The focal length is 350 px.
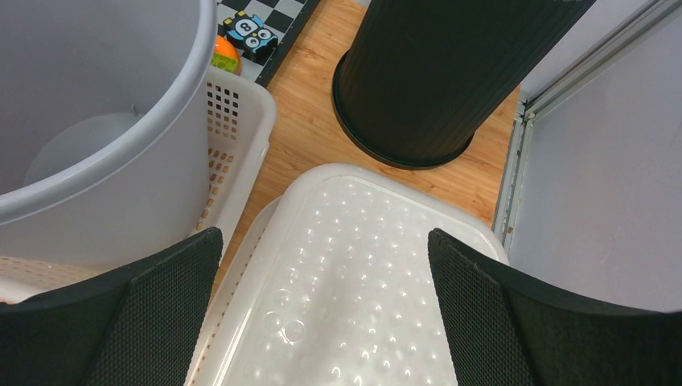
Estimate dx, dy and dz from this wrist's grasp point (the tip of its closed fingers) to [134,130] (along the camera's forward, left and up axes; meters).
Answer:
(0.009, 0.087, 0.047)

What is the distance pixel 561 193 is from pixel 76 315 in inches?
21.86

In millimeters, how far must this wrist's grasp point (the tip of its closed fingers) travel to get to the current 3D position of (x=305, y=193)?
156

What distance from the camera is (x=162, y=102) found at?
16.4 centimetres

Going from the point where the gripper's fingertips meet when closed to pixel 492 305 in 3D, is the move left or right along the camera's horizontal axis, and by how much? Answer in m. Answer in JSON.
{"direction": "right", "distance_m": 0.045}

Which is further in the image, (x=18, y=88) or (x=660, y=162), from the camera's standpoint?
(x=660, y=162)

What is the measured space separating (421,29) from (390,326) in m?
0.27

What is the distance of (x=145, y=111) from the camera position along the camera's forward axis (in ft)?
1.41

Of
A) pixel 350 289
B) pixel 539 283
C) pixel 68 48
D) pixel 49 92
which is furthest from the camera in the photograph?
pixel 49 92

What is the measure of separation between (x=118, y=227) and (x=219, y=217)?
0.09 meters

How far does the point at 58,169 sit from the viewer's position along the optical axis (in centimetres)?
39.6

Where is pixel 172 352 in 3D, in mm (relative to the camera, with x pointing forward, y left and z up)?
(106, 51, -50)

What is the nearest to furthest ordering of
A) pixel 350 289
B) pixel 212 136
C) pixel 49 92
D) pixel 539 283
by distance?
pixel 539 283 < pixel 350 289 < pixel 49 92 < pixel 212 136

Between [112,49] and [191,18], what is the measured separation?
0.618ft

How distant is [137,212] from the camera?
0.25 metres

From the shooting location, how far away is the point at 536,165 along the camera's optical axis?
0.57m

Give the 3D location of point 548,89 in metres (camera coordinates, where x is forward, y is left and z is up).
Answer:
(0.601, -0.370, 0.178)

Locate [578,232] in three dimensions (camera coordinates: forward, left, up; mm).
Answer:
(424, -297, -52)

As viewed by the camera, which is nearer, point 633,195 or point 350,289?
point 350,289

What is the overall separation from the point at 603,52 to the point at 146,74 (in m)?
0.62

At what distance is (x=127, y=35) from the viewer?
1.048ft

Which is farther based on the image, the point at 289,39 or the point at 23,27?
the point at 289,39

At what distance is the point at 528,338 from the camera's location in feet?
0.23

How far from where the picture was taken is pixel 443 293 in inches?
5.03

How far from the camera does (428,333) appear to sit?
0.28 m

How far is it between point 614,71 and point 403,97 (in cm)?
34.0

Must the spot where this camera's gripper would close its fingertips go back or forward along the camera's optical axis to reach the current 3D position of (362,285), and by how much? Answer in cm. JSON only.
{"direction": "forward", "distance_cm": 13.2}
